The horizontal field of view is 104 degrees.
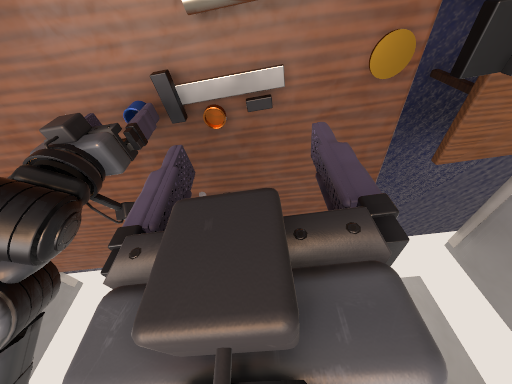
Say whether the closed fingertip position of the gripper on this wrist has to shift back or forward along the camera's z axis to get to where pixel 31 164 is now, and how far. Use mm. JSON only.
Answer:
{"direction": "forward", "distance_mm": 62}

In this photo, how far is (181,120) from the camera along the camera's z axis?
379 millimetres

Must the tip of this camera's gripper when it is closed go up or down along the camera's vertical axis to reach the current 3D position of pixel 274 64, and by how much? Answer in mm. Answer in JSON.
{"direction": "up", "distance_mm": 185}

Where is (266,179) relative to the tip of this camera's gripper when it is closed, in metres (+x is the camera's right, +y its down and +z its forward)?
(0.033, 0.000, 0.370)

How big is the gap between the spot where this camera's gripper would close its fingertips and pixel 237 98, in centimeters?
26.7

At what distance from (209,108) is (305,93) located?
18.2cm

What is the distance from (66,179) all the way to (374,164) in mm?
580

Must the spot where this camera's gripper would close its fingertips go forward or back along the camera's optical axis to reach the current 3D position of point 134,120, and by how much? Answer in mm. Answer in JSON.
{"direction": "forward", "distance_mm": 126}

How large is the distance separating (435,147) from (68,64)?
1.849 metres

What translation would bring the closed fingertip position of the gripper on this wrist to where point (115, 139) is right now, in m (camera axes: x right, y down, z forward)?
(-0.172, -0.034, 0.098)

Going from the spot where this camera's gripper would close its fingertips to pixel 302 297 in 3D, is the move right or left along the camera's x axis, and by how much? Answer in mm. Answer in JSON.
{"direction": "right", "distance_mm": 18}

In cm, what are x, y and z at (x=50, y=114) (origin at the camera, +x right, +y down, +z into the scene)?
(-39.7, -15.0, 38.7)

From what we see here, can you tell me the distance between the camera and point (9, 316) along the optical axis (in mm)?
163

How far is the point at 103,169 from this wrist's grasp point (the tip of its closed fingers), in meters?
0.208

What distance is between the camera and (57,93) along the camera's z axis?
0.361 metres

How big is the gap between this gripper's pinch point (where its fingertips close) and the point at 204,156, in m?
0.337

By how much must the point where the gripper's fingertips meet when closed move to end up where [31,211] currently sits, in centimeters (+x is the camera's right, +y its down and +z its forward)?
(-18.4, 4.9, 1.4)

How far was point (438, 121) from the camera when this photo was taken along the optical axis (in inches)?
48.35

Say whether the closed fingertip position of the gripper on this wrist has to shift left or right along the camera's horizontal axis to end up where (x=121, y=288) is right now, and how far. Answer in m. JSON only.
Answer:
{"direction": "left", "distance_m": 0.039}

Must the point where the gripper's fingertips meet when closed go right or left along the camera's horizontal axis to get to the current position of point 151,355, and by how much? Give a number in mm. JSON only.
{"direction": "left", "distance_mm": 21}
